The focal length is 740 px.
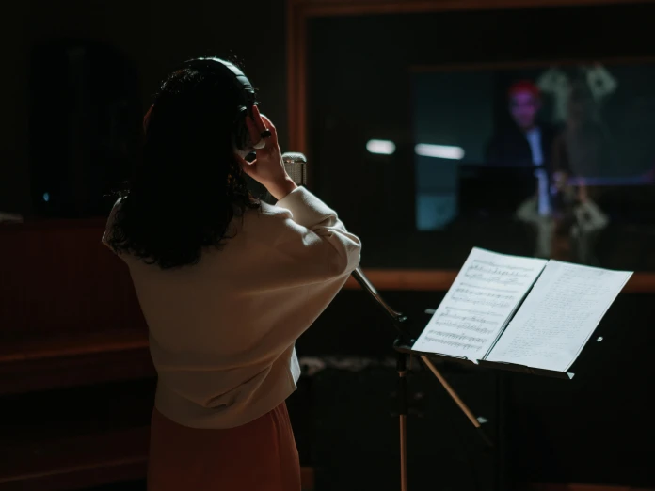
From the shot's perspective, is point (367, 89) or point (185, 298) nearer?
point (185, 298)

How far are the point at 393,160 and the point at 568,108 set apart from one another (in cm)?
76

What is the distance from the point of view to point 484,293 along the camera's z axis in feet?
6.59

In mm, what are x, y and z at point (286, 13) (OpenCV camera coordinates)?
(-176, -999, 3169)

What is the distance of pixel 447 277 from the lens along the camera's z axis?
3170 millimetres

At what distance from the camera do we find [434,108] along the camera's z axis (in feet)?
10.3

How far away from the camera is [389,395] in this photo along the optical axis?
119 inches

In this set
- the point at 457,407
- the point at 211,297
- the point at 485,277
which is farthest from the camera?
the point at 457,407

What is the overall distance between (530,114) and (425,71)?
476mm

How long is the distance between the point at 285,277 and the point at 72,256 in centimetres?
155

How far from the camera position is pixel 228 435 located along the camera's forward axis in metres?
1.55

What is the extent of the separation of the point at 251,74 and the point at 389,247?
962 millimetres

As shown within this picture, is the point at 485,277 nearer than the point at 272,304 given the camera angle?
No

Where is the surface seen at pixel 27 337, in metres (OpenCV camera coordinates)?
(-1.10, 0.34, 2.71)

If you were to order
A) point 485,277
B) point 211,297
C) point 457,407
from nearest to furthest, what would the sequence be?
point 211,297 → point 485,277 → point 457,407

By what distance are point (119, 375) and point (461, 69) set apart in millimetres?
1852

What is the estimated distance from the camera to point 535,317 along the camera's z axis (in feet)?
6.33

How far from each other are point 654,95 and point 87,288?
238 cm

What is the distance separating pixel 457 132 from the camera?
314 centimetres

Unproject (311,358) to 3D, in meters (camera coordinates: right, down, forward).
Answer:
(-0.07, 0.51, 3.29)

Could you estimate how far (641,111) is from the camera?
299 centimetres

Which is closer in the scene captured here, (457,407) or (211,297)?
(211,297)

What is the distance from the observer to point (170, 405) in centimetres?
159
